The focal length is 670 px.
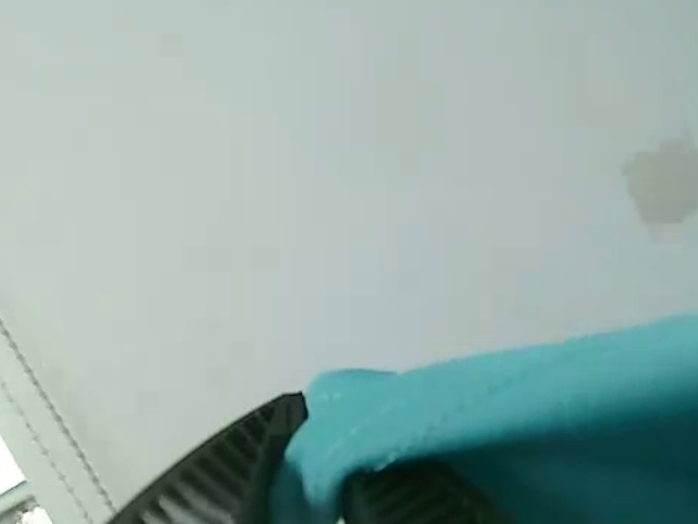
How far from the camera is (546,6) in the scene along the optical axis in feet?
1.835

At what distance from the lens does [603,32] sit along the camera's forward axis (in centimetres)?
56.0

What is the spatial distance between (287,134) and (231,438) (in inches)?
18.12

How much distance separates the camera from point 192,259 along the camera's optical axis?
552 millimetres

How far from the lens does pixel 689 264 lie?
555 mm

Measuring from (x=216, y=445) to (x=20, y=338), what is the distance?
0.504 m

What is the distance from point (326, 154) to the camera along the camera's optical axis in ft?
1.821

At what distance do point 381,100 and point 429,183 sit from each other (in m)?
0.078

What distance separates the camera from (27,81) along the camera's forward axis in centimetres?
55.8

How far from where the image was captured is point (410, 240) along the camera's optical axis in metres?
0.553

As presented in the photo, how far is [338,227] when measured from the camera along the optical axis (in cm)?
55.2

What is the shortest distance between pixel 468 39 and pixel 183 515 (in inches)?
20.78

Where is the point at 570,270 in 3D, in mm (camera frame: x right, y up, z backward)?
(184, -7, -558)

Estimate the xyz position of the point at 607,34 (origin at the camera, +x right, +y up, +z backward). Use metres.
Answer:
(0.211, 0.184, -0.560)

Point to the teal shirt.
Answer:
(573, 430)
